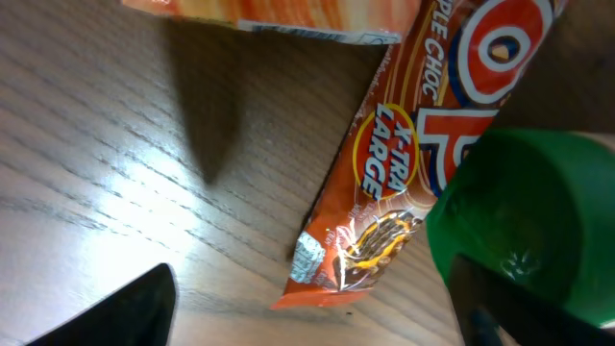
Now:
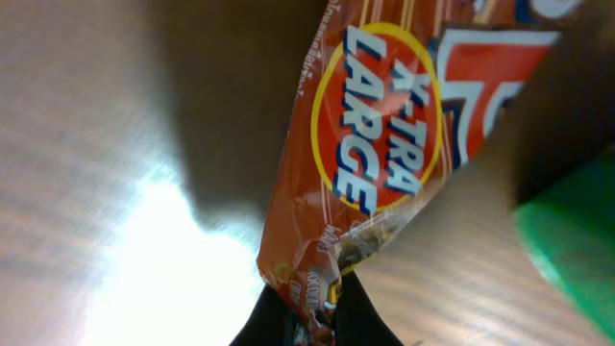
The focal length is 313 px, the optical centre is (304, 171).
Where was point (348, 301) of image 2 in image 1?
on the gripper
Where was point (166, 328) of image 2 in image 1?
hidden
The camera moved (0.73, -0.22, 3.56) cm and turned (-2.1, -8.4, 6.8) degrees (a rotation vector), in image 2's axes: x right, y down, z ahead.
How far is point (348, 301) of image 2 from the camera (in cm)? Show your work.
Match in image 1: it moves with the camera, so can't triangulate
Estimated depth ≈ 6.8 cm
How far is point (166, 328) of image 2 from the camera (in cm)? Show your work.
Match in image 1: hidden, so can't triangulate
Estimated depth ≈ 11.0 cm
